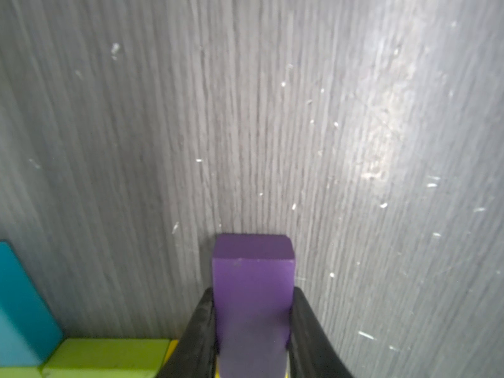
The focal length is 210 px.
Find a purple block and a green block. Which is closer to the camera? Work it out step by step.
Purple block: at (253, 260), depth ≈ 7.4 cm
Green block: at (83, 357), depth ≈ 10.6 cm
Compare the depths: 7.4 < 10.6
Answer: purple block
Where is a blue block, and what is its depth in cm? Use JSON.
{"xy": [1, 327], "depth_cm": 9.2}
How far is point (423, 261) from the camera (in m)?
0.088
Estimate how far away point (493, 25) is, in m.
0.058
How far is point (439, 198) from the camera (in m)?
0.077
